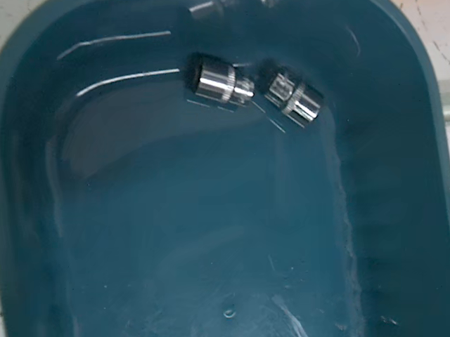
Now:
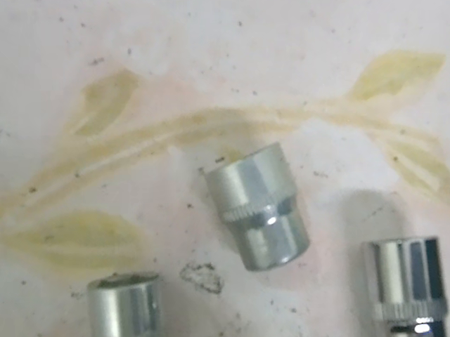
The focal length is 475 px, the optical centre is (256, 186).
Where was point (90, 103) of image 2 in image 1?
out of view
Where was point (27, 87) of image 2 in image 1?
out of view
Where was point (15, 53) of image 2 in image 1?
out of view
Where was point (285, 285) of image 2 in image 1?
out of view
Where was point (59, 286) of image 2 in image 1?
out of view
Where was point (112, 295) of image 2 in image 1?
out of view
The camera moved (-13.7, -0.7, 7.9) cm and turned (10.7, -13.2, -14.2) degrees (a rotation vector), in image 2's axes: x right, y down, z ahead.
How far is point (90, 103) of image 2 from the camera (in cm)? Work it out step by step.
Match in image 1: out of view, so can't triangulate
Estimated depth: about 11.2 cm
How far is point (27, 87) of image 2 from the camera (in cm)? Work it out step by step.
Match in image 1: out of view, so can't triangulate
Estimated depth: about 10.9 cm
